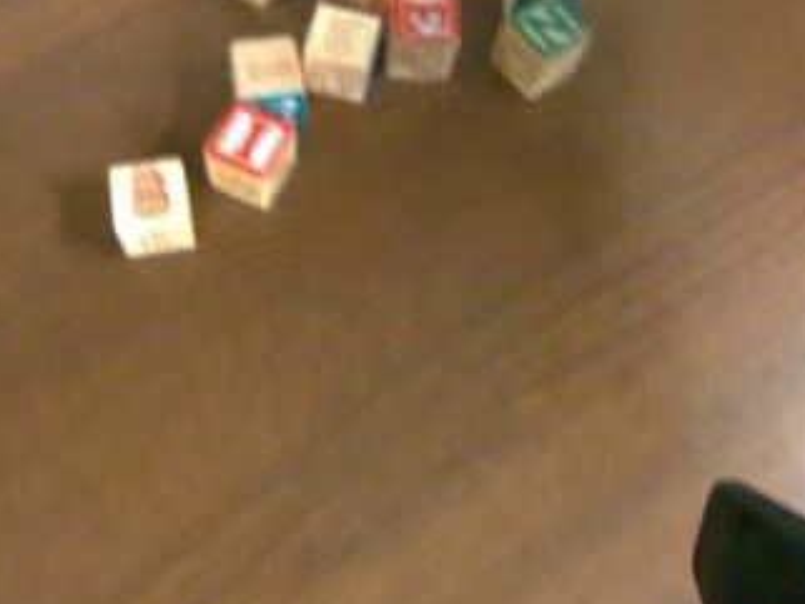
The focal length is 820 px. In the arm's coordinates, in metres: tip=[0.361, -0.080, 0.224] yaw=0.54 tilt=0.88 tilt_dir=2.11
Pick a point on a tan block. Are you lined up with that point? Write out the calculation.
Tan block: pixel (149, 204)
Where the gripper would land if it went straight down: (300, 587)
Offset right in the picture ~ -0.064 m
Offset up in the picture ~ 0.146 m
Picture right, in the arm's axes = (cos(yaw), sin(yaw)) = (cos(0.54), sin(0.54)) = (0.858, 0.514)
Picture up, in the arm's axes = (-sin(yaw), cos(yaw)) = (-0.514, 0.858)
Move = offset right * picture right + offset up * picture up = -0.064 * (0.858, 0.514) + 0.146 * (-0.514, 0.858) = (-0.130, 0.092) m
Goal = tip + move = (0.361, -0.080) + (-0.130, 0.092) = (0.231, 0.012) m
Distance to move = sqrt((-0.130)**2 + 0.092**2) = 0.159 m
Lined up (within 0.02 m)? 0.159 >= 0.02, so no
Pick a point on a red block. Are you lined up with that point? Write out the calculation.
Red block: pixel (249, 149)
Where the gripper would land if it went straight down: (300, 587)
Offset right in the picture ~ -0.024 m
Offset up in the picture ~ 0.173 m
Picture right, in the arm's axes = (cos(yaw), sin(yaw)) = (cos(0.54), sin(0.54)) = (0.858, 0.514)
Picture up, in the arm's axes = (-sin(yaw), cos(yaw)) = (-0.514, 0.858)
Move = offset right * picture right + offset up * picture up = -0.024 * (0.858, 0.514) + 0.173 * (-0.514, 0.858) = (-0.110, 0.136) m
Goal = tip + move = (0.361, -0.080) + (-0.110, 0.136) = (0.251, 0.056) m
Distance to move = sqrt((-0.110)**2 + 0.136**2) = 0.175 m
Lined up (within 0.02 m)? 0.175 >= 0.02, so no
